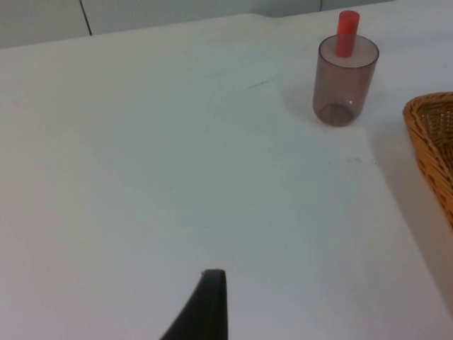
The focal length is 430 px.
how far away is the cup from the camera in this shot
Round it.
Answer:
About 0.52 meters
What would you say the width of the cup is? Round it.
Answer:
About 0.07 meters
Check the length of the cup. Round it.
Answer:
About 0.11 meters
